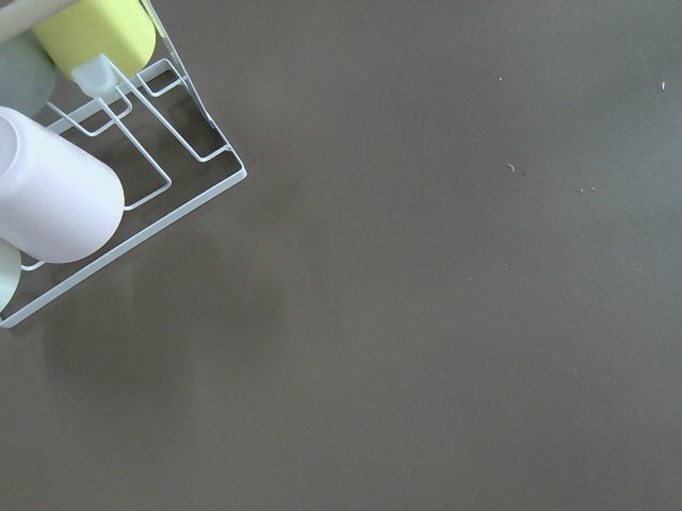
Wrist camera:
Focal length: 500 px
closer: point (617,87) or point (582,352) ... Point (582,352)
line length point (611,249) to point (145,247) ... 38.1 centimeters
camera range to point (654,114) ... 43.8 centimeters
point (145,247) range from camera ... 40.5 centimeters
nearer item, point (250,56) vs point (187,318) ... Point (187,318)
